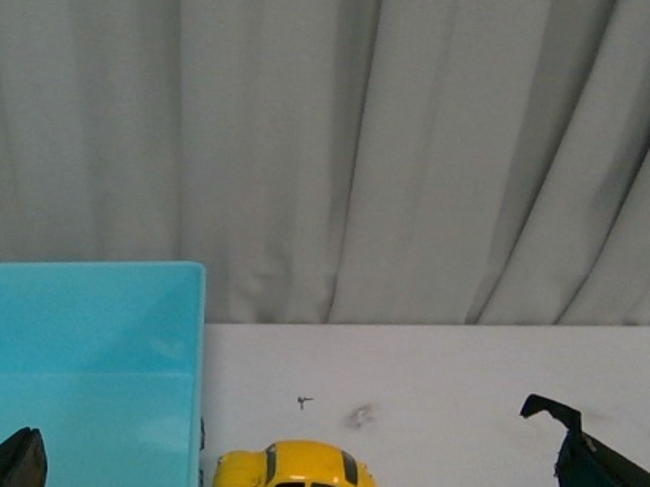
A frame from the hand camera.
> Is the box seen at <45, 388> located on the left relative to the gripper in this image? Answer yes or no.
yes
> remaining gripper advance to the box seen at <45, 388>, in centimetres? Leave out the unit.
32.5
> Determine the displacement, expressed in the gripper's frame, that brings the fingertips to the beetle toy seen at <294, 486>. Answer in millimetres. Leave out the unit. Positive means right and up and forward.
30, -220, 197
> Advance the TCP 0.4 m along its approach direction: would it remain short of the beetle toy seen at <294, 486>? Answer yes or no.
no
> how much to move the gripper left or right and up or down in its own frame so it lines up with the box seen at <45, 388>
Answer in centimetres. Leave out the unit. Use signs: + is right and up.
-15.8, -24.4
